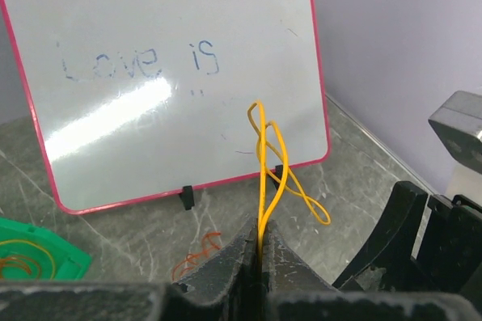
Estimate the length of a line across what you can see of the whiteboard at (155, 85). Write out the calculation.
Physical size ≈ 41.3 cm
Opposite edges: (28, 101), (319, 66)
Apparent size = √((319 - 28)² + (101 - 66)²) = 293 px
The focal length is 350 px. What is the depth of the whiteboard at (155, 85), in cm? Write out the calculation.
Distance from the camera = focal length × physical size / apparent size = 350 × 41.3 / 293 = 49.3 cm
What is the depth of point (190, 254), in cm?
49.0
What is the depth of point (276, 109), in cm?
55.5
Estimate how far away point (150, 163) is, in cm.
49.1
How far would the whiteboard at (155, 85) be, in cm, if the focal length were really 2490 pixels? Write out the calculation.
Distance from the camera = focal length × physical size / apparent size = 2490 × 41.3 / 293 = 351.0 cm
